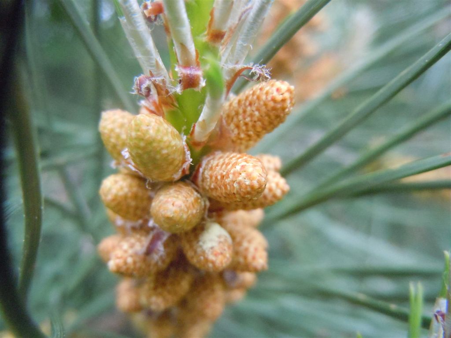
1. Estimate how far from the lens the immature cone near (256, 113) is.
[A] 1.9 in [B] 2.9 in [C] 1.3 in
[B]
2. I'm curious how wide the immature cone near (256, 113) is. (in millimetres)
6 mm
